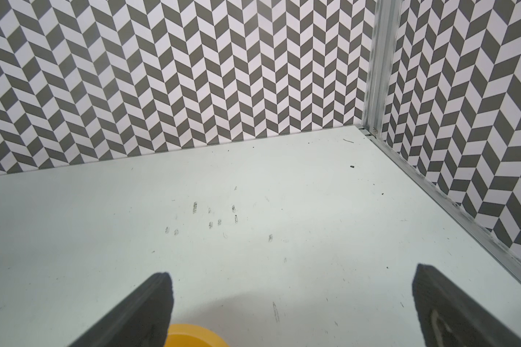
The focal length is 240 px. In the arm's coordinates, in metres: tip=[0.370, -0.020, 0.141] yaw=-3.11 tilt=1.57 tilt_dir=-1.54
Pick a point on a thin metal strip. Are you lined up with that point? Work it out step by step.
Thin metal strip: pixel (507, 258)
Where the gripper would land if it went straight down: below the image
Error right in the image ≈ 0.253 m
Error up in the image ≈ 0.128 m
Image right, in the arm's axes = (cos(yaw), sin(yaw)) = (cos(-3.11), sin(-3.11)) = (-1.000, -0.032)
Image up, in the arm's axes = (-sin(yaw), cos(yaw)) = (0.032, -1.000)
Move = error right × image right + error up × image up = 0.253 × (-1.000, -0.032) + 0.128 × (0.032, -1.000) = (-0.249, -0.136) m
Goal = tip + move = (0.370, -0.020) + (-0.249, -0.136) = (0.121, -0.156) m
Distance to move = √((-0.249)² + (-0.136)²) = 0.284 m
Lined up (within 0.02 m)? 0.284 ≥ 0.02, so no
